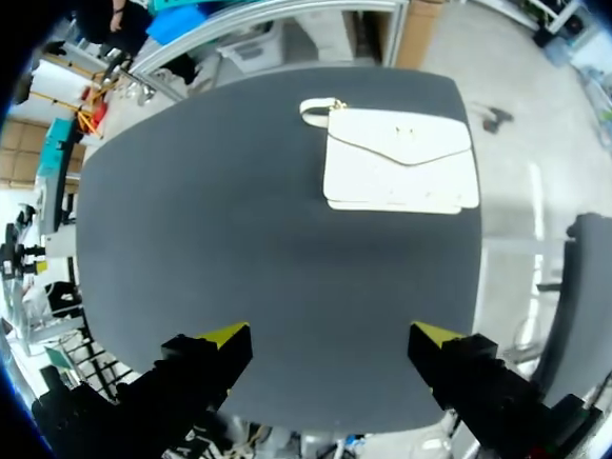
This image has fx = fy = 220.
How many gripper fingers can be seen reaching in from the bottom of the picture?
Two gripper fingers can be seen.
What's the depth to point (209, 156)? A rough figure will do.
36 cm
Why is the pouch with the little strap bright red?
The pouch isn't red; it is white.
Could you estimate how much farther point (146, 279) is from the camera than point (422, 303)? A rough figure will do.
11 cm
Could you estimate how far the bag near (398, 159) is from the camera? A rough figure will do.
24 cm
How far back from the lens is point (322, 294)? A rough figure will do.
31 cm
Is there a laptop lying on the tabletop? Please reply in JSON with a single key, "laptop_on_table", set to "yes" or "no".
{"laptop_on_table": "no"}
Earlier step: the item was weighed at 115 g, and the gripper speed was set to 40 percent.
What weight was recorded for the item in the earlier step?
115 g
